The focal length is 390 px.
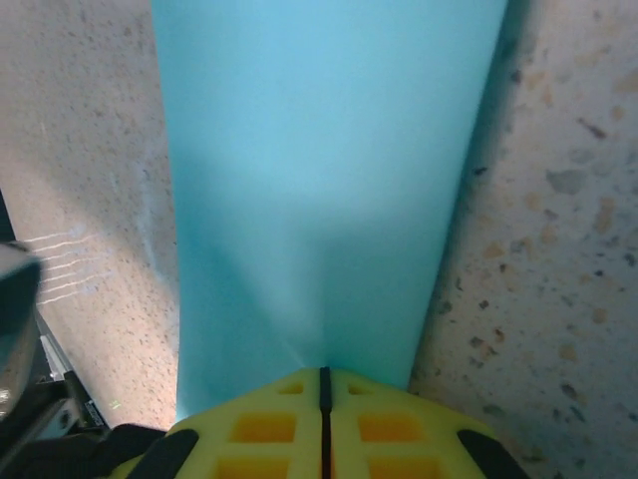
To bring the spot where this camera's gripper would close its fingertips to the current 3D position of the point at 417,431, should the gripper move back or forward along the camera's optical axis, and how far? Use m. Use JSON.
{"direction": "back", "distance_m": 0.027}

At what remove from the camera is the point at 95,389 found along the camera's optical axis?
0.401m

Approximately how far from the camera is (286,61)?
3.40 inches

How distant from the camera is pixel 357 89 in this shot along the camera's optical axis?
75 mm

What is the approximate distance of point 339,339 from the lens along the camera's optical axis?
97 mm

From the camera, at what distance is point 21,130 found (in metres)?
0.316

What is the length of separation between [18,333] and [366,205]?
88mm

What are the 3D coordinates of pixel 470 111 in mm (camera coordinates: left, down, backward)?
(-23, -21, -60)

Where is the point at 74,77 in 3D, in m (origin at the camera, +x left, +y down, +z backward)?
(0.120, -0.081, -0.189)

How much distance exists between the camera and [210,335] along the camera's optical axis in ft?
0.489

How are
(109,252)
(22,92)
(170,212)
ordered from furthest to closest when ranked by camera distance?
1. (22,92)
2. (109,252)
3. (170,212)

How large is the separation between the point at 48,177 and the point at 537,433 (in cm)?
33.9

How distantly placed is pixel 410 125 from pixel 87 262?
274 mm

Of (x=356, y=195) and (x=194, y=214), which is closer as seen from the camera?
(x=356, y=195)

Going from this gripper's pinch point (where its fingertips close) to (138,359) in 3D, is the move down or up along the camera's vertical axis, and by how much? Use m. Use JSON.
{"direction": "down", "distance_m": 0.038}

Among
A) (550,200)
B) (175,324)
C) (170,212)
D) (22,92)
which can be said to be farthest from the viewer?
(22,92)

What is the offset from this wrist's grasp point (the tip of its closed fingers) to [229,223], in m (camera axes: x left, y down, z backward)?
(0.029, -0.041, -0.026)

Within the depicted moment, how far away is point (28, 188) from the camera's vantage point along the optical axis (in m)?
0.368

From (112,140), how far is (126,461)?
0.435ft

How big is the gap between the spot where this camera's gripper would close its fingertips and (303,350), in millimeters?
17

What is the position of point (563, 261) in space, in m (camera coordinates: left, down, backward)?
(-0.036, 0.003, -0.057)

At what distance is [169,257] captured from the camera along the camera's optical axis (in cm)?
16.2

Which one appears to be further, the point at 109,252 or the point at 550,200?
the point at 109,252

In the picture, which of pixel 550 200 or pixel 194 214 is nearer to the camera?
pixel 550 200

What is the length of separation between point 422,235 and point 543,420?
0.123 feet

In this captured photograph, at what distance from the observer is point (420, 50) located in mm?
64

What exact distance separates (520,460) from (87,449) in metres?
0.107
